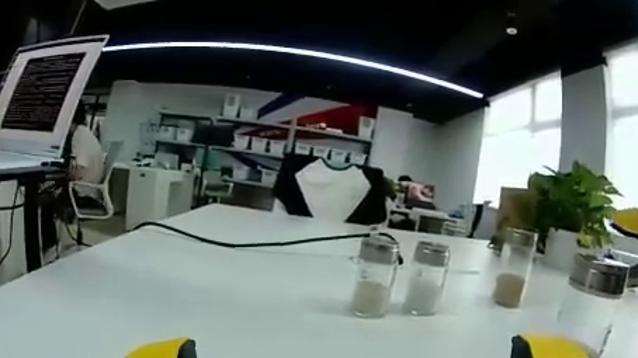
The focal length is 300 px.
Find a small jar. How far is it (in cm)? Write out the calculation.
Pixel: (377, 263)
Opposite edges: (369, 316), (381, 236)
Size in pixels = √((381 − 369)² + (316 − 236)²) = 81 px
Physical size ≈ 9.5 cm
Depth = focal length × physical size ÷ size in pixels = 300 × 9.5 ÷ 81 = 35.2 cm
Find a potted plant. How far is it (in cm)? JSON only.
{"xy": [574, 201], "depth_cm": 77.5}
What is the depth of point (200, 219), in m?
0.705
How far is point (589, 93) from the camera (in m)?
2.054
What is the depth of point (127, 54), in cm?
341.2
